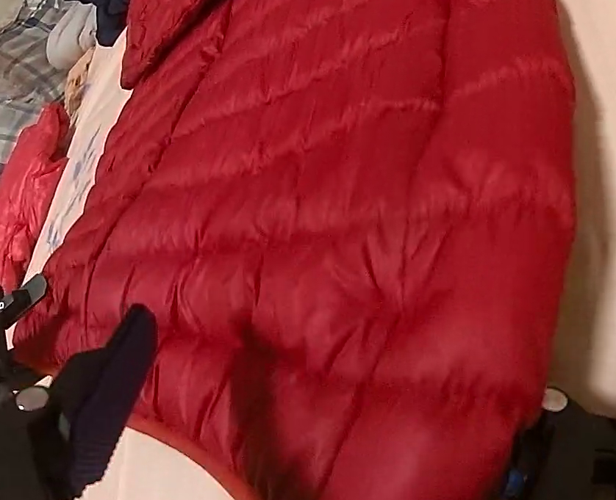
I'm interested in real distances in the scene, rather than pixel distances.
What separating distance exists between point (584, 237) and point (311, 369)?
0.237 ft

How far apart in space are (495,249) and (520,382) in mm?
26

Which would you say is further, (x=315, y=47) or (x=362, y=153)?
(x=315, y=47)

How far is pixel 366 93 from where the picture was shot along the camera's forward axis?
13.3 cm

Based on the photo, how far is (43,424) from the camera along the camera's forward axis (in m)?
0.069

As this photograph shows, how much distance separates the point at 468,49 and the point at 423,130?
2.7 cm

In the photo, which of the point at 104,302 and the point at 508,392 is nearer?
the point at 508,392

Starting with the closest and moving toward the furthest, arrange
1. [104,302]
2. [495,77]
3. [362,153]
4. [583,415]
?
[583,415]
[495,77]
[362,153]
[104,302]

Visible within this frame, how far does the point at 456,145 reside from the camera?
0.315 feet

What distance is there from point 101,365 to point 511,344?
0.080 metres

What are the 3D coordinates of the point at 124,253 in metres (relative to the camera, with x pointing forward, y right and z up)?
(0.203, -0.087, -0.003)

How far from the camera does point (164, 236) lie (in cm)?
18.0

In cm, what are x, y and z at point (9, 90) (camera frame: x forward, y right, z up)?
(98.2, -81.9, 41.1)

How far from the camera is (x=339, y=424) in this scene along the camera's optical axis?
94 millimetres

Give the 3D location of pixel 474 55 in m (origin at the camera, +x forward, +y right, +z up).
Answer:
(0.106, 0.045, 0.050)

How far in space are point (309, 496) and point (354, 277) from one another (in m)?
0.053

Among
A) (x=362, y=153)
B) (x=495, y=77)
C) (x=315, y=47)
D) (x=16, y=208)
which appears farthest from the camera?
(x=16, y=208)

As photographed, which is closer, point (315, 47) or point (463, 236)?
point (463, 236)

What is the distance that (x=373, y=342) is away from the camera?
3.81 inches

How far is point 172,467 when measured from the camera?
0.189 metres

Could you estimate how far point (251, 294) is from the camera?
12.8cm

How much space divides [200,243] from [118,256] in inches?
2.63

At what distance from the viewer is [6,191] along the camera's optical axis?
30.24 inches
